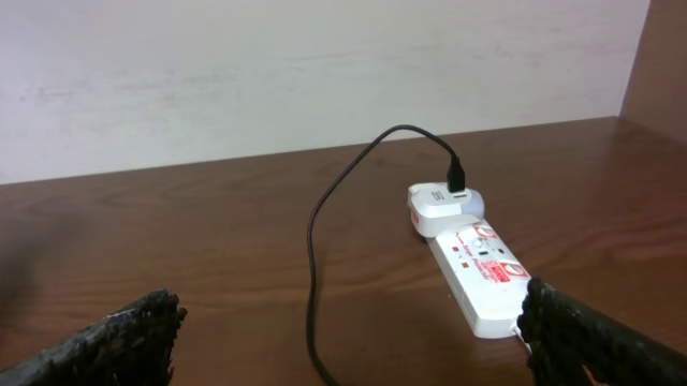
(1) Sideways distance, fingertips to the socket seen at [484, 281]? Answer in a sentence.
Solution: The lateral move that lines the hand up with the socket seen at [484, 281] is 11.7 cm to the right.
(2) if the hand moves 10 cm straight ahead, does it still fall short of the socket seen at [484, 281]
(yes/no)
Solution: Yes
